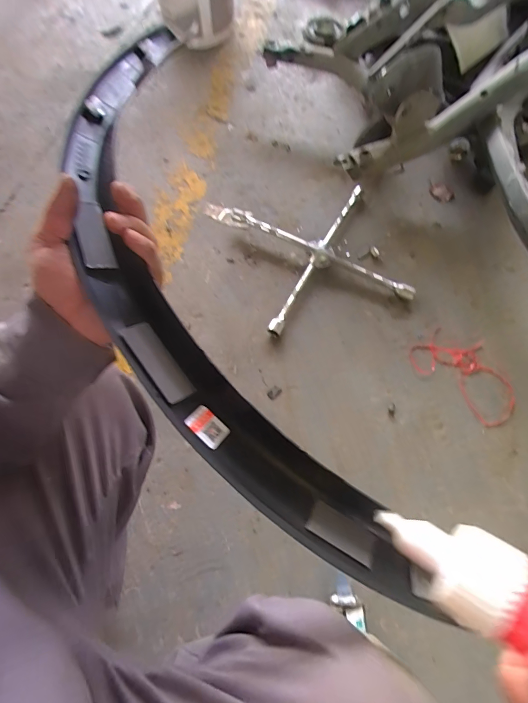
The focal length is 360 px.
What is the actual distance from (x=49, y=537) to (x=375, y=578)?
288 mm

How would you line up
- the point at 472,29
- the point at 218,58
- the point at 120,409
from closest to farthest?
1. the point at 120,409
2. the point at 472,29
3. the point at 218,58

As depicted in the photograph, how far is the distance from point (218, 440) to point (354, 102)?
1.122 metres

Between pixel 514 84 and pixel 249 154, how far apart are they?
61.8 cm

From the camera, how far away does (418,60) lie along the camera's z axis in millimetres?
717

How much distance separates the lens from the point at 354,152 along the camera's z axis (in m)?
0.766

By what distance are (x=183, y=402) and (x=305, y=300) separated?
54.1 cm

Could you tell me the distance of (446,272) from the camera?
80.3 cm

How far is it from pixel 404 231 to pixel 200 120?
66.9 centimetres

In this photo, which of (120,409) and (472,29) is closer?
(120,409)

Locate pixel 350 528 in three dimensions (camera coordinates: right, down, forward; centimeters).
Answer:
(6.5, 13.3, 27.4)

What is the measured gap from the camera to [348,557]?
26.4cm

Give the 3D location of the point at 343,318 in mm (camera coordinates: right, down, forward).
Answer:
(171, -73, 762)

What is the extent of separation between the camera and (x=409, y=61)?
0.705 metres

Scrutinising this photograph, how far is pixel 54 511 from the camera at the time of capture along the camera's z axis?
33.6 cm

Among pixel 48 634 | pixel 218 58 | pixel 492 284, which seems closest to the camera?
pixel 48 634

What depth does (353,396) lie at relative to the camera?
2.364 ft

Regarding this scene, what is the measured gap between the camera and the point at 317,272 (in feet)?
2.578

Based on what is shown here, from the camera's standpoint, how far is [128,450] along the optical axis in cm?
41.0

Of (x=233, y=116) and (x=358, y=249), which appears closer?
(x=358, y=249)

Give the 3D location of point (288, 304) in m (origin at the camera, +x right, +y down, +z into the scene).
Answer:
(0.053, -0.102, 0.755)

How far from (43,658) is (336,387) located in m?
0.582

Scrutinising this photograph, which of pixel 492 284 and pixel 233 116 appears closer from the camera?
pixel 492 284
